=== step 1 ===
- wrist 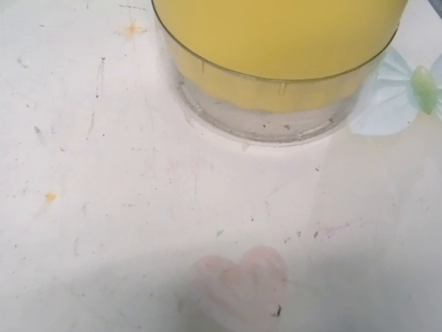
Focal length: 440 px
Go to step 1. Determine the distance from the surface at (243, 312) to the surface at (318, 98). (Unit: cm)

8.2

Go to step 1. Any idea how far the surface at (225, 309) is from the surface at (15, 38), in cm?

17.2

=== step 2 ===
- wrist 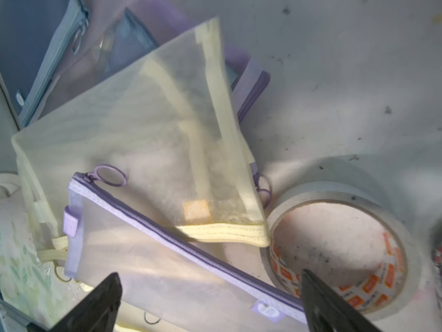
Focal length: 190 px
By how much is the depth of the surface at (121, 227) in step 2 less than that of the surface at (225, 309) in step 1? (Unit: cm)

2.3

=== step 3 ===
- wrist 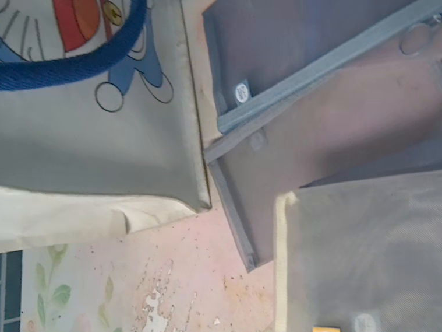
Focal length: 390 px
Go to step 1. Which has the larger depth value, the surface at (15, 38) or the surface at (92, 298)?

surface at (15, 38)

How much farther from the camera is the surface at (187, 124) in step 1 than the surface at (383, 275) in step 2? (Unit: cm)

7.1

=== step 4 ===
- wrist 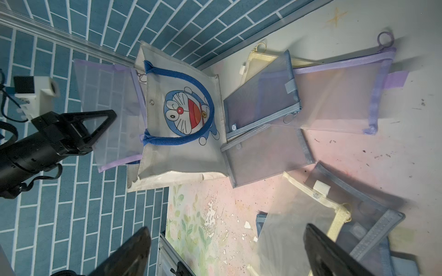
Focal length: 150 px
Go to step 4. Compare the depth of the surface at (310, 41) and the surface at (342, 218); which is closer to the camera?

surface at (342, 218)

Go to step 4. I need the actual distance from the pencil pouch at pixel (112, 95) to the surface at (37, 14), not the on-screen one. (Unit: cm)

40.4

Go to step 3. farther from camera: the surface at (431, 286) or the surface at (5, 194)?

surface at (5, 194)

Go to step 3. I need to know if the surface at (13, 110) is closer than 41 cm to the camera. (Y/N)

Y.

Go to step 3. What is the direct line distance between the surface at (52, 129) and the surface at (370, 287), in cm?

25.2

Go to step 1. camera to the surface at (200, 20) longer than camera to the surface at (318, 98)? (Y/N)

N.

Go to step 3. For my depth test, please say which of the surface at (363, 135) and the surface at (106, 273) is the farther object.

surface at (106, 273)

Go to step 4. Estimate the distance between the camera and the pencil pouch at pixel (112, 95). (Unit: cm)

30.9

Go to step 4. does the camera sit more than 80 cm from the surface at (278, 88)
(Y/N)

N.

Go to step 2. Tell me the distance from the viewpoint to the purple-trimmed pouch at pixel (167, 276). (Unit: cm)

15.9

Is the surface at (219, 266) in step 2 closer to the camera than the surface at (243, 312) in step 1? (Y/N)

Y.

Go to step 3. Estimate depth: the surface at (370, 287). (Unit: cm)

22.2

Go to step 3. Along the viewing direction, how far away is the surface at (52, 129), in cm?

32.9

